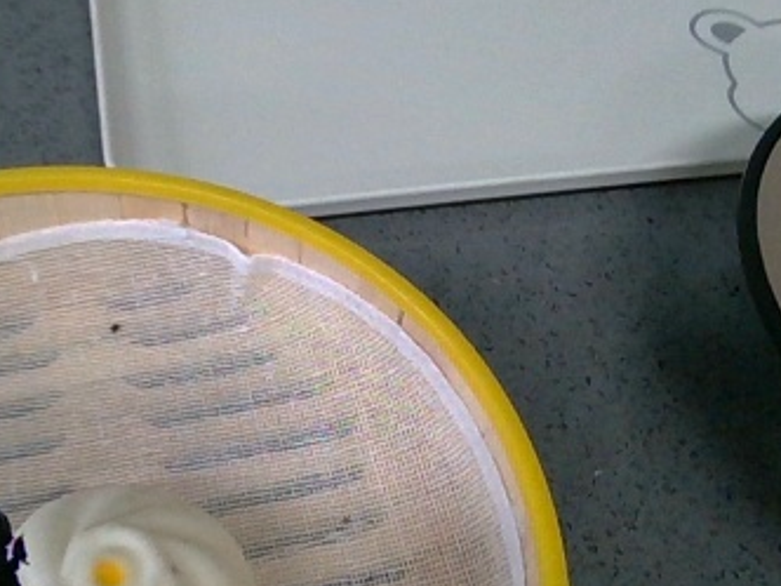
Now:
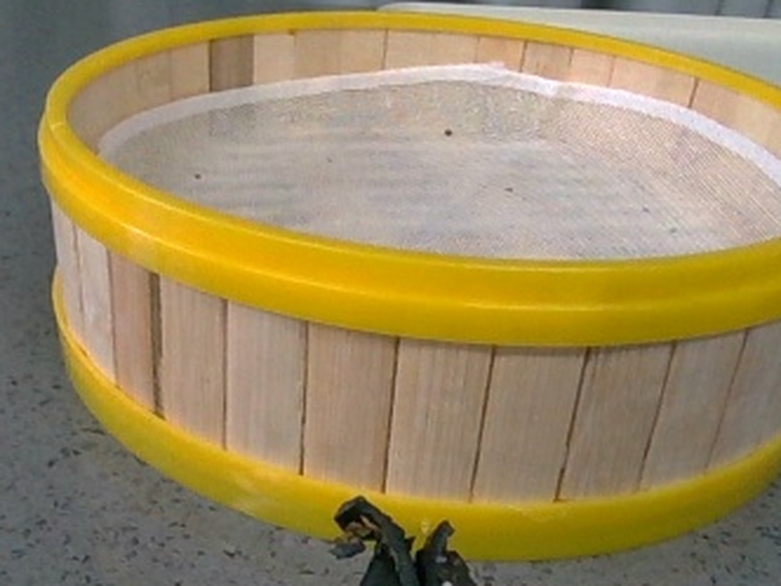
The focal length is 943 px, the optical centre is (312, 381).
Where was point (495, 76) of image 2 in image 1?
[168, 234]
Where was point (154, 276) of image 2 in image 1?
out of view
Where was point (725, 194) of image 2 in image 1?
[444, 481]
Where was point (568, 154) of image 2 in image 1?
[266, 356]
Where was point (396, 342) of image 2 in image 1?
out of view
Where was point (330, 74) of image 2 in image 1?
out of view
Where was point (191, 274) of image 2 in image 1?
out of view
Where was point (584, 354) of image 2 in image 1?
out of view
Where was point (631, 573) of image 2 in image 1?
out of view
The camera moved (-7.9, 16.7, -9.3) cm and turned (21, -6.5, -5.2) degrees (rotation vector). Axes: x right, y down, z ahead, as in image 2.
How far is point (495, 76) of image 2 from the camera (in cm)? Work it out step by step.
Match in image 1: (168, 234)
Lens distortion: small
Without the rotation = (168, 234) rotated by (-21, 6.5, 5.2) degrees = (274, 576)
Parallax in y = 576 - 76 = 500 px
Pixels from centre = 576 - 381 = 195 px
Depth = (focal length * move down - pixels from centre * move ahead) / parallax = (943 * 16.7 - 195 * (-9.3)) / 500 = (15748.1 - (-1813.5)) / 500 = 17561.6 / 500 = 35.1 cm
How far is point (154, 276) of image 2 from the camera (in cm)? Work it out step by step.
Match in image 1: out of view, so can't triangulate
Depth ~ 18.7 cm
